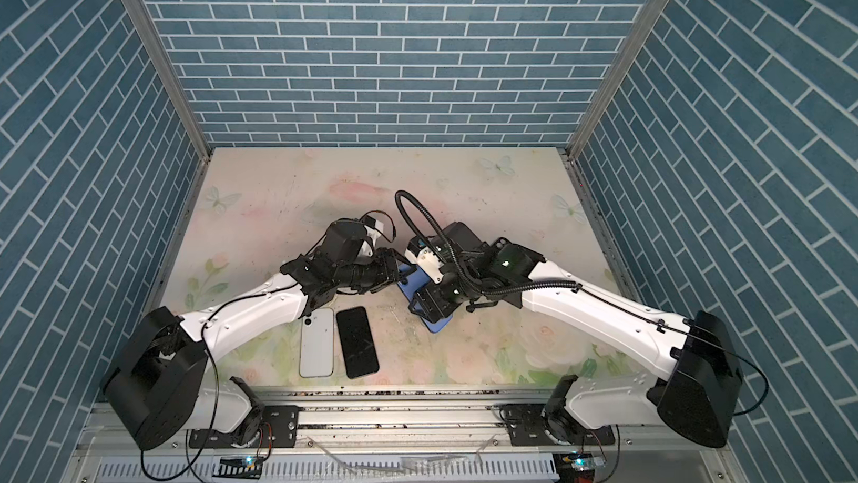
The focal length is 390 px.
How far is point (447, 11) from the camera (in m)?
0.926
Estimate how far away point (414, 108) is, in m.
1.147
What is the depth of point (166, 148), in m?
1.065
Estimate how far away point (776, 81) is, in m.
0.646
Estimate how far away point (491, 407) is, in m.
0.789
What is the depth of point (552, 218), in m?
1.089
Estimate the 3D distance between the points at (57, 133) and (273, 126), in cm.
57.7
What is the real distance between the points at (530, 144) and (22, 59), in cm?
125.7
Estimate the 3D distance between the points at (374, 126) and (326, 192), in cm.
25.4
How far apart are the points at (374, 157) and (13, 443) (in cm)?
98.3
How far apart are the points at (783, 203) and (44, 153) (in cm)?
123.3
